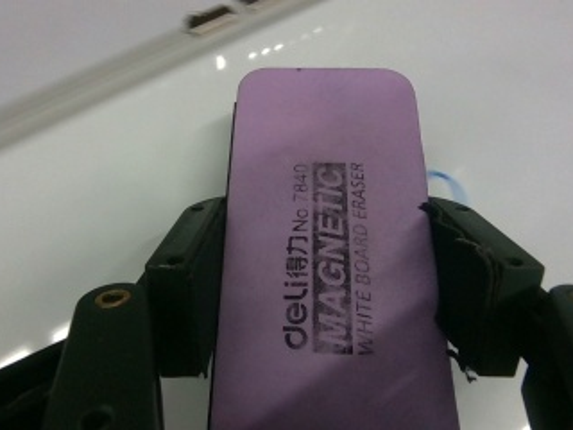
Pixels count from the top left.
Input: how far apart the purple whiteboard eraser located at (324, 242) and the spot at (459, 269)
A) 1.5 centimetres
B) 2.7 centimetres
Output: B)
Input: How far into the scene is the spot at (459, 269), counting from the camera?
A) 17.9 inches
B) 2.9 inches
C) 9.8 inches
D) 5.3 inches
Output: B)
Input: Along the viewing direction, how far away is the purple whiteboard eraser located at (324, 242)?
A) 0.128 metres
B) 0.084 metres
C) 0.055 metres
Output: B)
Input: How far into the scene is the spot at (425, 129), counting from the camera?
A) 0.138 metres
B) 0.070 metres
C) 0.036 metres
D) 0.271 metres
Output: A)
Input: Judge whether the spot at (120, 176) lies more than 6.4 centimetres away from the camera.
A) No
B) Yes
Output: B)
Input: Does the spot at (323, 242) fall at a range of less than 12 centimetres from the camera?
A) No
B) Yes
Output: B)
